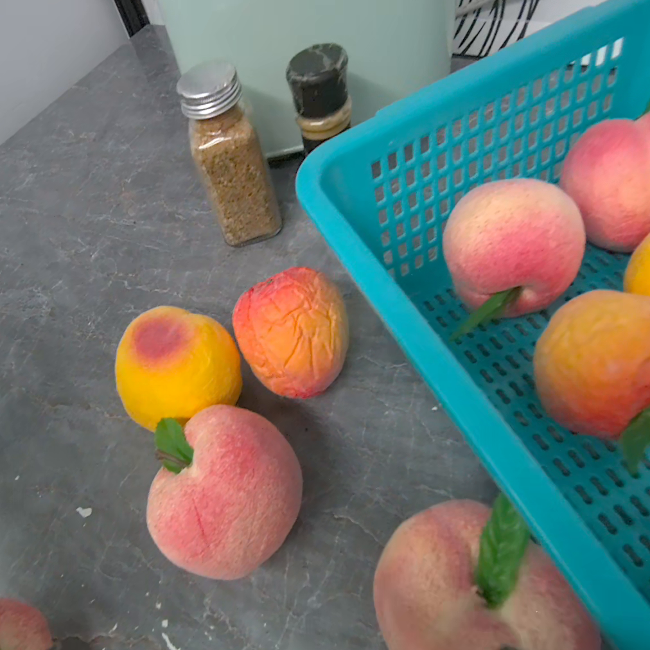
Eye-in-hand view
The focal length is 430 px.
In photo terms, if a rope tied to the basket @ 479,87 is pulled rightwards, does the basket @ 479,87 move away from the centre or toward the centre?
away from the centre
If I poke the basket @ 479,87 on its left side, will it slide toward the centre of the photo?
no
